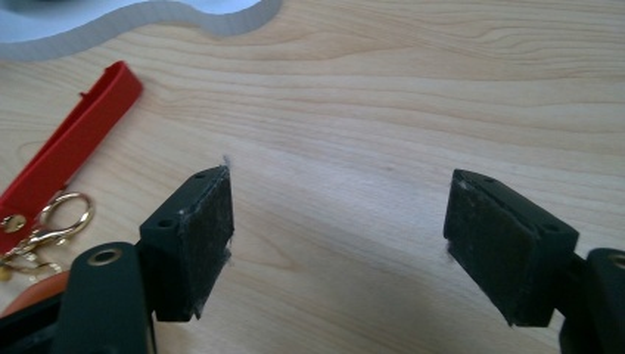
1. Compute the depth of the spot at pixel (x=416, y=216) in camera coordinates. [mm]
133 millimetres from the camera.
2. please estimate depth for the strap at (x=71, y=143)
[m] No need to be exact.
It's about 0.15 metres away.
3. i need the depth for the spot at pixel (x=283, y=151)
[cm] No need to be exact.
It's roughly 16 centimetres from the lens.
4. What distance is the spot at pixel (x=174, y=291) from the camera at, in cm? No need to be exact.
It's 7 centimetres away.
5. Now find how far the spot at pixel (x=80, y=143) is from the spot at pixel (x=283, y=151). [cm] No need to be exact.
The distance is about 10 centimetres.
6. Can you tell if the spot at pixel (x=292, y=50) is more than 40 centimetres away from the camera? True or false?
false
